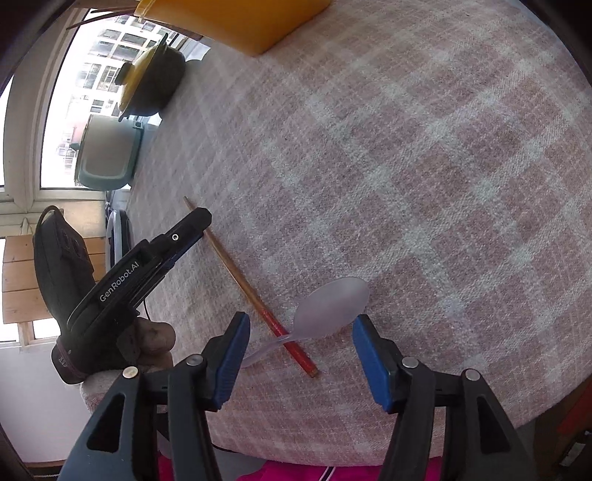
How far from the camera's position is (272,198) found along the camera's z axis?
0.529ft

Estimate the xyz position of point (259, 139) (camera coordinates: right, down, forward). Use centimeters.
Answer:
(-3.1, -9.6, 16.7)

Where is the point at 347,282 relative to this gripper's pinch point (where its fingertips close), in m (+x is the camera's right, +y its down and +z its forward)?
(0.028, -0.022, 0.001)

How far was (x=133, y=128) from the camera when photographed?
356 mm

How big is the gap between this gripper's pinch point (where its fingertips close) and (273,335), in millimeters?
49

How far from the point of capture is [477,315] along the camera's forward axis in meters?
0.089

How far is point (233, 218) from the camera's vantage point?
18.7cm

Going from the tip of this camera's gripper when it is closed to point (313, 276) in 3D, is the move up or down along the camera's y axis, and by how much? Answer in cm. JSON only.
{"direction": "up", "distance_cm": 2.4}

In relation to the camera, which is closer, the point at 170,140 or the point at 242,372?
the point at 242,372

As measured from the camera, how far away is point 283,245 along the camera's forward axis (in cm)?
15.8

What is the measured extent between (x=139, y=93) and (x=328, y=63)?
33.4 centimetres

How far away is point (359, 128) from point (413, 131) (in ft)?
0.110

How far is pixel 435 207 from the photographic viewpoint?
0.101 m

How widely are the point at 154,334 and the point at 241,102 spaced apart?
0.220m

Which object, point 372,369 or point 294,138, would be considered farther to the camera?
point 294,138

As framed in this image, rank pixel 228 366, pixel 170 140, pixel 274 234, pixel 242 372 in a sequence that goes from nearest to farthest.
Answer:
pixel 228 366 < pixel 274 234 < pixel 242 372 < pixel 170 140

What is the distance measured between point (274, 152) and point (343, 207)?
0.072 m

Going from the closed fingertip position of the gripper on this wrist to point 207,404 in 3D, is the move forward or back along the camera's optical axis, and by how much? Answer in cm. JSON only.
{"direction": "back", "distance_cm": 7.0}

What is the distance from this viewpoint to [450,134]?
9.0 centimetres

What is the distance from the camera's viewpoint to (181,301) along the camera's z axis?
0.252m

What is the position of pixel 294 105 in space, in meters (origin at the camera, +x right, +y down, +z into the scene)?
(-0.003, -0.116, 0.146)

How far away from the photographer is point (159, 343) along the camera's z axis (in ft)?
0.471

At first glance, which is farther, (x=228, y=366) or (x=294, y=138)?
(x=294, y=138)

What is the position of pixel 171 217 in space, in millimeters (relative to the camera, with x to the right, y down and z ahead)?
(-162, -52, 257)

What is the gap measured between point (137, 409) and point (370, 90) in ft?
0.643

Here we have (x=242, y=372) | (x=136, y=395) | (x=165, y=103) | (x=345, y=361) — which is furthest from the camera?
(x=165, y=103)

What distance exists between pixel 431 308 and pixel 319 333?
71 millimetres
